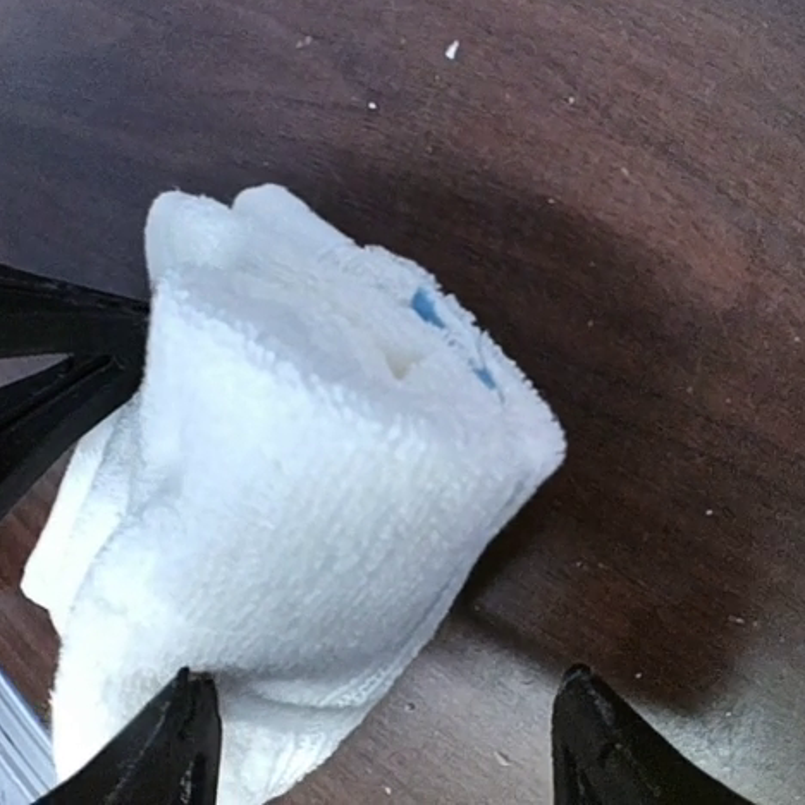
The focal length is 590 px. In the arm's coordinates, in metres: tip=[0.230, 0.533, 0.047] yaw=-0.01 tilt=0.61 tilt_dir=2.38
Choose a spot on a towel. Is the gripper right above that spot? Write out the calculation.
Towel: pixel (274, 522)
Going straight down, the gripper lands at: (444, 638)
Offset right in the image ≈ -0.006 m
Offset up in the image ≈ 0.037 m
Image right, in the arm's axes = (cos(yaw), sin(yaw)) = (cos(-0.01), sin(-0.01)) = (1.000, -0.010)
Image up, in the arm's axes = (-sin(yaw), cos(yaw)) = (0.010, 1.000)
Move = offset right · image right + offset up · image up = -0.006 · (1.000, -0.010) + 0.037 · (0.010, 1.000) = (-0.006, 0.037) m
New position = tip + move = (0.230, 0.533) + (-0.006, 0.037) = (0.224, 0.570) m
Length of the move = √((-0.006)² + 0.037²) = 0.037 m
Lined up (within 0.02 m)? 0.037 ≥ 0.02, so no
